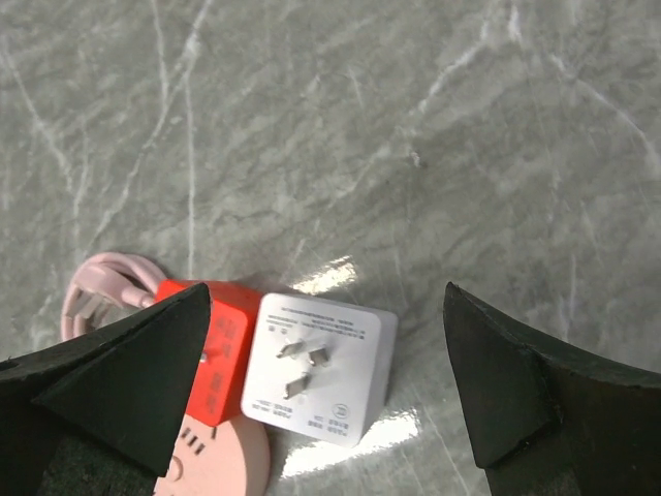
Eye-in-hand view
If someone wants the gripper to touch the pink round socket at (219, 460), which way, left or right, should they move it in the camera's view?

left

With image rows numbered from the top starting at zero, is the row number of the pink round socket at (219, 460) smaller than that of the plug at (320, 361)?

no

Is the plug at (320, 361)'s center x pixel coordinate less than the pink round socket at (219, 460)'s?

no

